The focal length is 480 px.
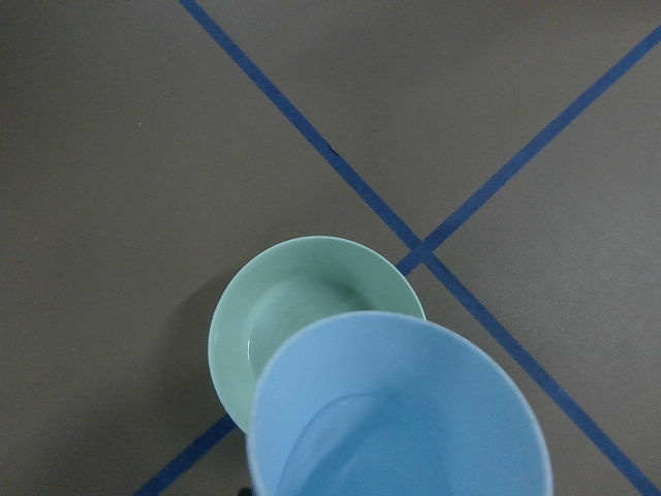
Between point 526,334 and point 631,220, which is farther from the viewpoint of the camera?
point 631,220

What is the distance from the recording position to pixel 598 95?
361 millimetres

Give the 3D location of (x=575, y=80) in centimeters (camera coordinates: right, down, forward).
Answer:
(18.7, -12.7, 36.3)

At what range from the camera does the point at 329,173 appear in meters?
0.332

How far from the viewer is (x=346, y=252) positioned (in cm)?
27.8

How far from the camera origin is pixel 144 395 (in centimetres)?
28.6

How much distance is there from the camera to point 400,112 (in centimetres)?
34.8

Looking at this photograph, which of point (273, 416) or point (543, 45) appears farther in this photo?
point (543, 45)

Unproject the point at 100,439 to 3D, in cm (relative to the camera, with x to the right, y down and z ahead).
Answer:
(-13.5, 11.4, 27.9)

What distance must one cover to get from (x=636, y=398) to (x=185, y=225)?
12.30 inches

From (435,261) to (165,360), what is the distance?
0.183 m

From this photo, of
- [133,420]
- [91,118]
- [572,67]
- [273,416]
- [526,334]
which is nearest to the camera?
[273,416]

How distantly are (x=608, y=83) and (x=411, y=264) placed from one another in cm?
21.5

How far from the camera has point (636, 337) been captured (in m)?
0.313

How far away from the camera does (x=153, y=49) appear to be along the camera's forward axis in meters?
0.351

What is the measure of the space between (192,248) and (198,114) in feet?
0.325

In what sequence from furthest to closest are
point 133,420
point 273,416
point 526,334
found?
point 526,334, point 133,420, point 273,416

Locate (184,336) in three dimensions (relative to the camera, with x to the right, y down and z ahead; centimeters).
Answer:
(-9.1, 5.6, 29.7)

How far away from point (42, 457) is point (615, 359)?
357 mm

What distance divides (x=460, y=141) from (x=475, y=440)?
0.237 metres

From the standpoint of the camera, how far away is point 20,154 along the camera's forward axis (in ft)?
1.062

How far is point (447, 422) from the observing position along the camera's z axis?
6.54 inches

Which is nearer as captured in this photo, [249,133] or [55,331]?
[55,331]
